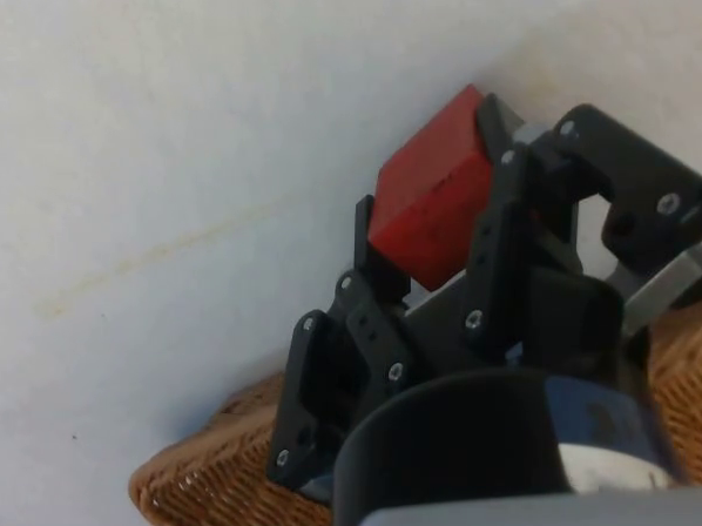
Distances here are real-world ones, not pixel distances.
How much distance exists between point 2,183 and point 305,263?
0.150m

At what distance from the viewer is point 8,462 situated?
50.9 centimetres

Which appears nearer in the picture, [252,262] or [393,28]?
[393,28]

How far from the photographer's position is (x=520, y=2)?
10.19 inches

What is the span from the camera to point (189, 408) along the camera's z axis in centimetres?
43.9

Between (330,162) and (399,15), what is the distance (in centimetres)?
7.0

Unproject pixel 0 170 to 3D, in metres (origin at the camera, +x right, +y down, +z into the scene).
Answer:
(-0.166, -0.044, 0.344)

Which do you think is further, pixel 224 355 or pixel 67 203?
pixel 224 355

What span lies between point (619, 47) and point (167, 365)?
0.955 ft

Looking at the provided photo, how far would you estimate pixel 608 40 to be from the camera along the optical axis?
26.2 centimetres

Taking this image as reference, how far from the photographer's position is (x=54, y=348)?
0.421m

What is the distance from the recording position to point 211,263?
1.182 feet

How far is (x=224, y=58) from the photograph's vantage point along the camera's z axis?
0.950 ft

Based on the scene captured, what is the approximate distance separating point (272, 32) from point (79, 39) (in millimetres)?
81

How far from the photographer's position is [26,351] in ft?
1.401

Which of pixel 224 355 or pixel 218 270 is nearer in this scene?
pixel 218 270

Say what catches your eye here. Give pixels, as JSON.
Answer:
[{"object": "cube", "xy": [431, 195]}]

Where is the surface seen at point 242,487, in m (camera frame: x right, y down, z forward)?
(-0.067, 0.139, 0.441)
